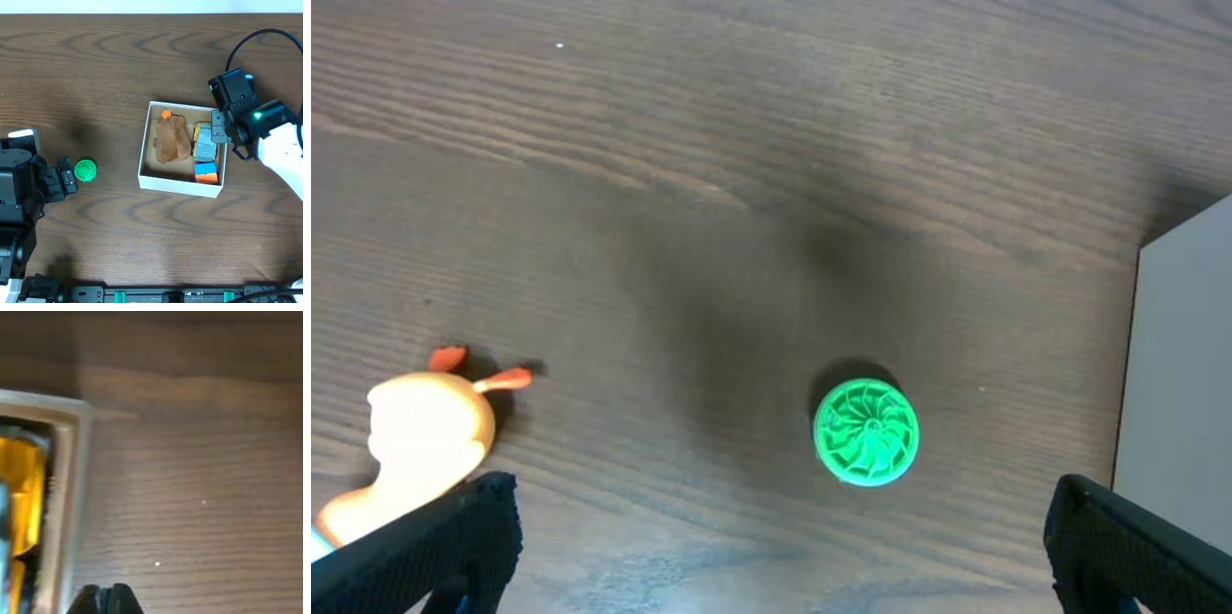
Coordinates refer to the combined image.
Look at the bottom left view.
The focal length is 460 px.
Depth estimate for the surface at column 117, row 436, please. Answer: 22.2 cm
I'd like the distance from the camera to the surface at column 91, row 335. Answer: 21.8 cm
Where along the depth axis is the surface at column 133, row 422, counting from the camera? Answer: 22.3 cm
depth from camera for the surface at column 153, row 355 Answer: 22.4 cm
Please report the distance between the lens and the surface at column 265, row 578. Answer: 23.7 cm
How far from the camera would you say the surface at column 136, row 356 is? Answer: 22.3 cm
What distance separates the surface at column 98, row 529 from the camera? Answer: 22.1 cm
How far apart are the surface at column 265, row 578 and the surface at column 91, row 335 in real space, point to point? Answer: 14.8 cm
